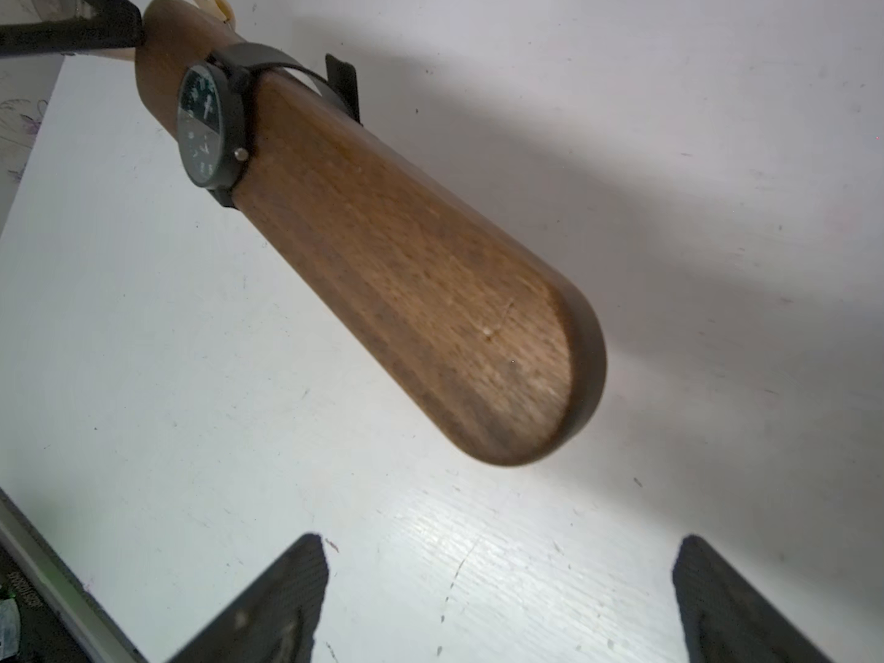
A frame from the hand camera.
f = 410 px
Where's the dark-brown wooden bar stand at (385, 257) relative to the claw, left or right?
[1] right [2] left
[2] left
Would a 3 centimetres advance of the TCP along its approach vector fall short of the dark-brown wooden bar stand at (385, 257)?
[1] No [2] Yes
[2] Yes
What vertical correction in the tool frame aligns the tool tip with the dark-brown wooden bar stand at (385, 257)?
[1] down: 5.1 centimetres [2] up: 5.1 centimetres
[2] up: 5.1 centimetres
